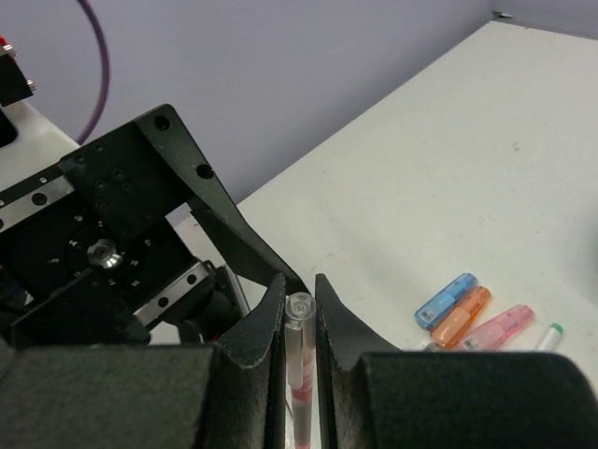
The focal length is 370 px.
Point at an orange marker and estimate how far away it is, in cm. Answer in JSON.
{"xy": [458, 322], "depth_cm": 40.2}
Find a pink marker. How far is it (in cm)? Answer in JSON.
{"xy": [489, 336], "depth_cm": 37.9}
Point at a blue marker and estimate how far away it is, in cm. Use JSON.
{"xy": [443, 301], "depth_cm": 42.3}
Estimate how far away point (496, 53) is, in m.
0.675
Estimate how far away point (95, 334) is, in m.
0.175
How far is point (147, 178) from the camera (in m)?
0.188
